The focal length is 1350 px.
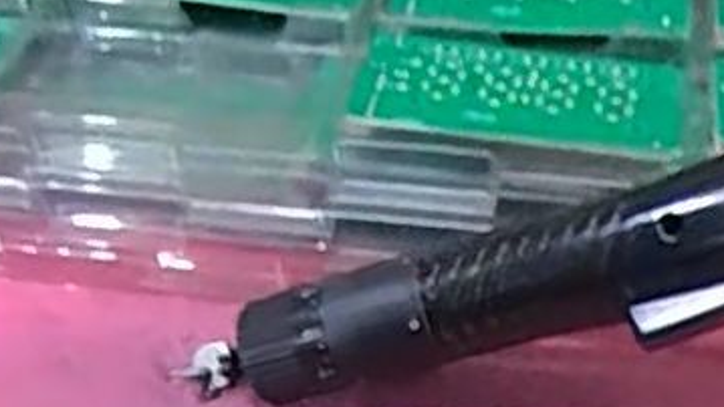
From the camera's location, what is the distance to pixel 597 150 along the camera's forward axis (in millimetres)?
423

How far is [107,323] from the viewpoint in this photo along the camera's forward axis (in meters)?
0.452

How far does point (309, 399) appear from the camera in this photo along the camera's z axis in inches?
16.36

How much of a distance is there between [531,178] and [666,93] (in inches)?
2.62

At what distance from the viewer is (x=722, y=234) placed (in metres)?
0.359

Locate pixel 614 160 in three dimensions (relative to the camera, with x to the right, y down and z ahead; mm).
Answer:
(78, -13, 418)

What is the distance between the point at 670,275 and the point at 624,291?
0.013 metres

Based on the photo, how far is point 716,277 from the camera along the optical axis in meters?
0.363

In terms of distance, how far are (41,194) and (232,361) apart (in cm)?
9.1

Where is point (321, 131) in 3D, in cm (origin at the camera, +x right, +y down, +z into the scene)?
(-1.3, -2.3, 43.1)

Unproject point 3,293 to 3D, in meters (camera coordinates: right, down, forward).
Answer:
(-0.124, 0.031, 0.468)

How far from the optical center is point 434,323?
392mm

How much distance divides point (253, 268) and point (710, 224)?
0.159 meters

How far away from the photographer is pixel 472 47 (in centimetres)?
47.3

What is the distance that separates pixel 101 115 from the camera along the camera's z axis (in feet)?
1.492

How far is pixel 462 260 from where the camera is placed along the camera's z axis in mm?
388

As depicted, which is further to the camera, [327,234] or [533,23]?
[533,23]

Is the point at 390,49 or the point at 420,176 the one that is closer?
the point at 420,176

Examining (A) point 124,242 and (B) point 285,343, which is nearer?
(B) point 285,343

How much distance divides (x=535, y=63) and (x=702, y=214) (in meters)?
0.120

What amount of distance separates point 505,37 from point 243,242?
118 millimetres
